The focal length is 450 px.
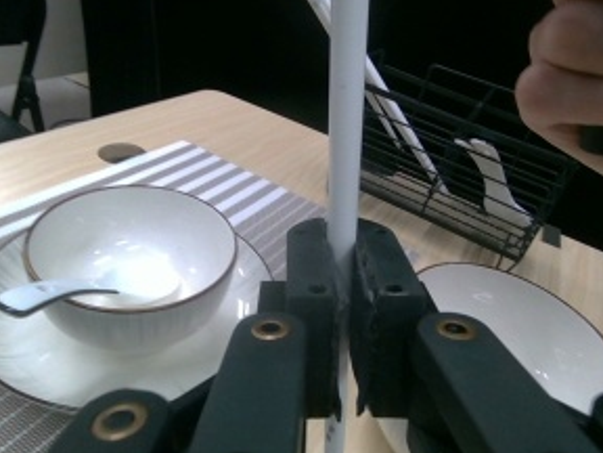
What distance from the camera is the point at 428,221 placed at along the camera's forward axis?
0.493 meters

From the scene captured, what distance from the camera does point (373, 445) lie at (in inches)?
10.33

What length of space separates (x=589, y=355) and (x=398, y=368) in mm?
220

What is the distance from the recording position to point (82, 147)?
471 mm

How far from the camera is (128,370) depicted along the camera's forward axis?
261 mm

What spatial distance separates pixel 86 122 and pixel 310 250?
20.00 inches

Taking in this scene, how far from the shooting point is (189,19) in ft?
4.423

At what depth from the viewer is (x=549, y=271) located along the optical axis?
467 millimetres

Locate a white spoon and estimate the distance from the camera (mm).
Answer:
(51, 292), 196 mm

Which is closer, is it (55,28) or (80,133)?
(80,133)

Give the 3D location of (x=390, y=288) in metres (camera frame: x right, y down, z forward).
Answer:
(0.015, 0.011, 0.080)

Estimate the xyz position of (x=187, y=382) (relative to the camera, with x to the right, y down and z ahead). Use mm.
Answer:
(-66, 90, 258)

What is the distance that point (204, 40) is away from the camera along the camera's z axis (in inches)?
53.10

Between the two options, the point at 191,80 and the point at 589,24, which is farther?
the point at 191,80

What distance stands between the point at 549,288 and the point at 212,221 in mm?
337

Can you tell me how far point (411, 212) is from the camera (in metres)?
0.462

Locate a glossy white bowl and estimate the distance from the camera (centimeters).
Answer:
[132,252], 29.4 centimeters

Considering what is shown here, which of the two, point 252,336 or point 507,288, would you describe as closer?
point 252,336

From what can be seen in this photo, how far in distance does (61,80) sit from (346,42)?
230.1cm

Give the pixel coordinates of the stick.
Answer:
(346, 114)
